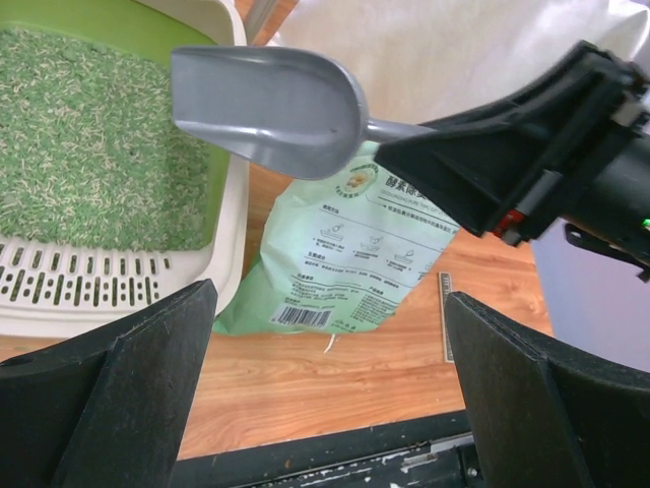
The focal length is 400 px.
[request] lateral delta fingertips to the litter box at (x=59, y=290)
Tell me briefly.
[reply] Roughly 216 mm to the left.
[request] Tell me the along-axis distance from the gripper's tips to the grey metal scoop at (x=282, y=107). Tell me briefly.
[reply] Approx. 160 mm.
[request] Left or right of the gripper: the grey metal scoop at (x=282, y=107)? Tell me briefly.
[reply] I'd say left.
[request] Teleop check — nudging the hand 210 mm forward, would it still be short of the litter box at (x=59, y=290)?
[reply] nope
